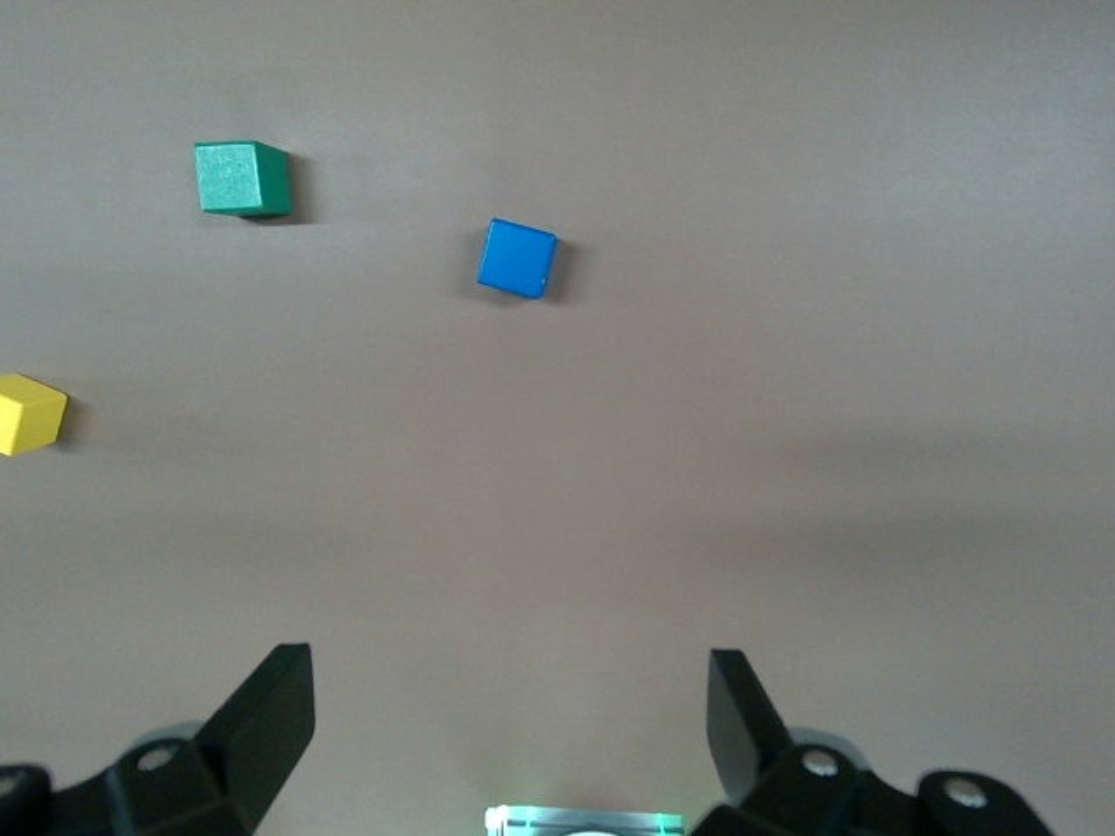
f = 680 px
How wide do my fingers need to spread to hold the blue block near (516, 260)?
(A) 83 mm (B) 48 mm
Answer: B
